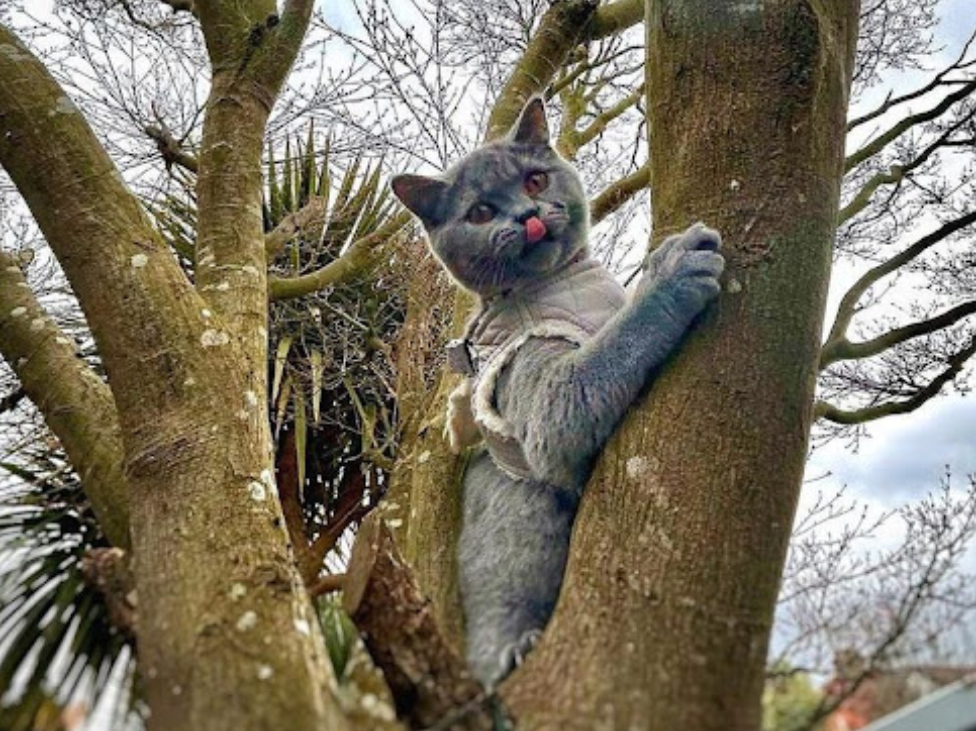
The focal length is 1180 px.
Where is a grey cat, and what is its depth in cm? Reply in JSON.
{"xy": [538, 366], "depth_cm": 78.6}
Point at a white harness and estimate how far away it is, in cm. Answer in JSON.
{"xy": [502, 340], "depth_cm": 87.9}
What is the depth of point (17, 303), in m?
0.87
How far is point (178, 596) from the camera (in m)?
0.61
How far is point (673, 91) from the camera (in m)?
0.69
